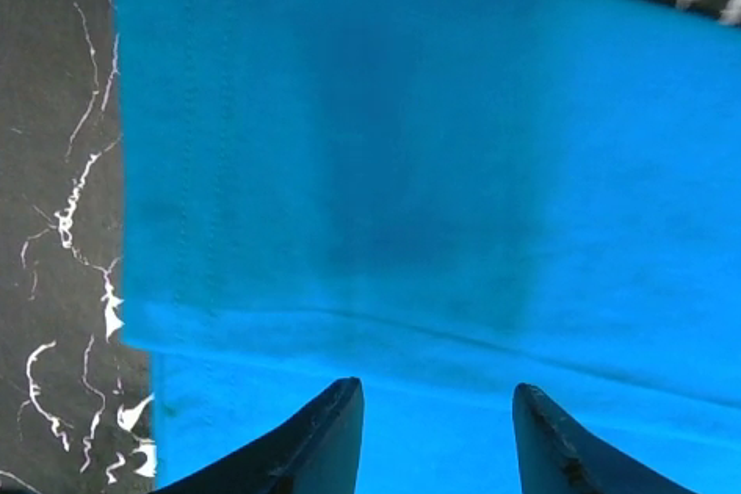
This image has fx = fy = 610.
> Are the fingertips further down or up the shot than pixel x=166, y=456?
up
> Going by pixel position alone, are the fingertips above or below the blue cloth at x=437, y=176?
below
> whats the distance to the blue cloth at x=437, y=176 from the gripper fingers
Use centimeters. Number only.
5.3
